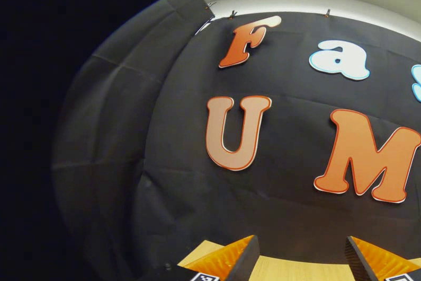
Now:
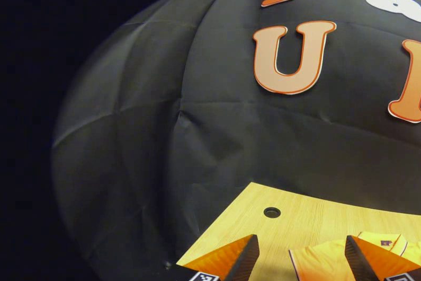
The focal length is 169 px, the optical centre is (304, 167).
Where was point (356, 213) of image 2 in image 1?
[297, 267]
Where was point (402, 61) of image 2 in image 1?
[328, 135]
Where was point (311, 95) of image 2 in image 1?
[249, 173]
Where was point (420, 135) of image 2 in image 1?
[347, 202]
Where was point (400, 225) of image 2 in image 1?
[341, 274]
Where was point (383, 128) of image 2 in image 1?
[312, 199]
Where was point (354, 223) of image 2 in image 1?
[295, 275]
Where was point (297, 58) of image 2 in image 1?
[239, 136]
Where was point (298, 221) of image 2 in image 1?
hidden
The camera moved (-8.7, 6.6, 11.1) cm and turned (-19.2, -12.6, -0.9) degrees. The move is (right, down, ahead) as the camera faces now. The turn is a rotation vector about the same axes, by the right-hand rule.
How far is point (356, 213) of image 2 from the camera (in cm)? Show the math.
Match in image 1: (297, 267)
Lens distortion: too large to triangulate
Depth ~ 58.4 cm
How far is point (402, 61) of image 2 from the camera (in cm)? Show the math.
Match in image 1: (328, 135)
Lens distortion: too large to triangulate
Depth ~ 33.7 cm
